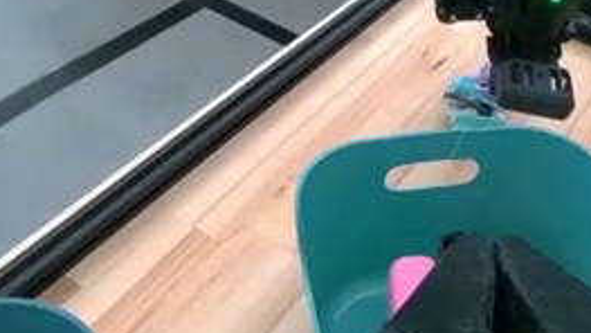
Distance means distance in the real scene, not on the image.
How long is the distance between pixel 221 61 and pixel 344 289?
162.9 centimetres

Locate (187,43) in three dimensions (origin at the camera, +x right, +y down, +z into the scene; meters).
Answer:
(-0.289, -0.341, 2.097)

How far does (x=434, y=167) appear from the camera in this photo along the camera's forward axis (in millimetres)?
575

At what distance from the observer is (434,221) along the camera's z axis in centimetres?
46.5

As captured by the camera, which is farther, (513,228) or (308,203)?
(513,228)

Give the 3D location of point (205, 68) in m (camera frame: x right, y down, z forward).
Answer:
(-0.230, -0.262, 2.015)

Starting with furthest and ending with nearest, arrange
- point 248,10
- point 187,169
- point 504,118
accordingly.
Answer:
point 248,10
point 504,118
point 187,169

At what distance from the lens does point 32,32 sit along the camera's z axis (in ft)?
6.863

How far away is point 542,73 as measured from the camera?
503 mm

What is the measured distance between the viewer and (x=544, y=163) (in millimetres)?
436

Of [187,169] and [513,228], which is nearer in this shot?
[513,228]

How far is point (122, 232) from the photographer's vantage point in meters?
0.523

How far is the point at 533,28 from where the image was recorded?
1.653 feet

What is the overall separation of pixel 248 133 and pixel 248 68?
1450mm

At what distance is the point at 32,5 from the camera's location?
218.8cm

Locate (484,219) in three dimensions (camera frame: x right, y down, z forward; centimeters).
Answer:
(12.4, 3.5, 46.5)

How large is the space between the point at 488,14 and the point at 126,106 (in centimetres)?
148.9

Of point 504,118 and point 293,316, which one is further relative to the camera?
point 504,118

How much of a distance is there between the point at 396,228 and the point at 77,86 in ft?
5.273

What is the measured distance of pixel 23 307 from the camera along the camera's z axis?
33.8 cm

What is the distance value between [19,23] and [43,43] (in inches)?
4.77

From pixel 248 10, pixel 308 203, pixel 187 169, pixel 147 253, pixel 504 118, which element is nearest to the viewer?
pixel 308 203

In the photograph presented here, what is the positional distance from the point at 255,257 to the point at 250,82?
0.173 meters
